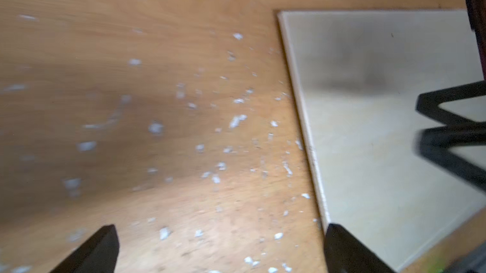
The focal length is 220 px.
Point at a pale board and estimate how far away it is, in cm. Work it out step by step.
Location: (366, 59)
Edges: (373, 11), (424, 251)
Apparent span = sqrt((424 - 373)**2 + (251 - 11)**2) = 245 px
Real span ~ 32.4 cm
Distance from the camera = focal length * real span / apparent span = 220 * 32.4 / 245 = 29.1 cm
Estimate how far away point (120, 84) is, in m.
0.169
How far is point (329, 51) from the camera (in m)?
0.262
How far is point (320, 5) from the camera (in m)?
0.270
